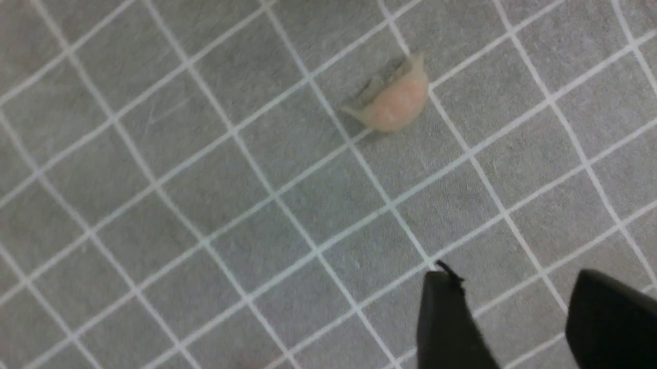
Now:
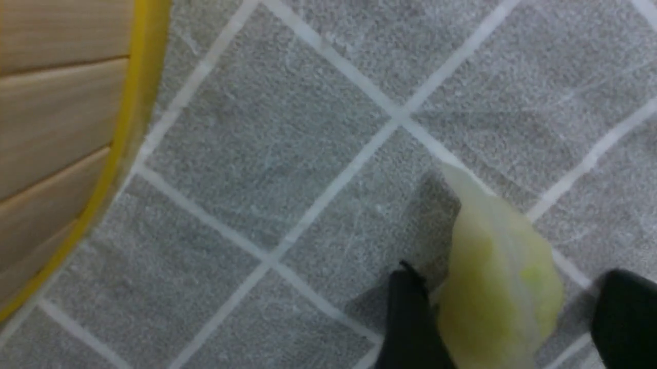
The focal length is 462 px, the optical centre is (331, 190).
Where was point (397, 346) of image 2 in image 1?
on the gripper
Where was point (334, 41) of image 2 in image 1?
out of view
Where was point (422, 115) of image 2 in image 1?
out of view
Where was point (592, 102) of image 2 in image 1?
out of view
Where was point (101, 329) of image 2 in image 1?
out of view
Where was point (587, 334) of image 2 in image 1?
on the gripper
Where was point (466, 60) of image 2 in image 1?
out of view
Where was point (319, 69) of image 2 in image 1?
out of view
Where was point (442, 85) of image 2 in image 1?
out of view
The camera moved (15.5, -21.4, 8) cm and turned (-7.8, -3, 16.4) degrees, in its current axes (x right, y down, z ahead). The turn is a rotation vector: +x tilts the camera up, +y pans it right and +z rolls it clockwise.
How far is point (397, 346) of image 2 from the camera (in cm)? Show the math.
In image 1: it moves with the camera, so can't triangulate
Depth ≈ 8.5 cm
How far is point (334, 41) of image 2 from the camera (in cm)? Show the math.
In image 1: out of view, so can't triangulate
Depth ≈ 10.3 cm
